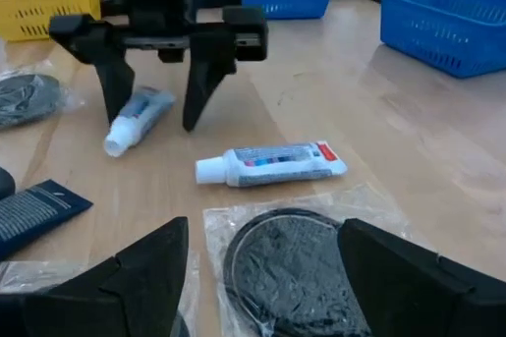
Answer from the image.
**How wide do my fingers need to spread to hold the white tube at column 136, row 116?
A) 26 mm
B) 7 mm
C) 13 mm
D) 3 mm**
A

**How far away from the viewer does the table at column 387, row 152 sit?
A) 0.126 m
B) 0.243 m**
B

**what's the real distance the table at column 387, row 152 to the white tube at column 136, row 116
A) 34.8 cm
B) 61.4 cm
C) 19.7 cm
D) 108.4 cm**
C

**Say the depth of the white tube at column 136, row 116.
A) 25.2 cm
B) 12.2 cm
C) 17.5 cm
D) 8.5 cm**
A

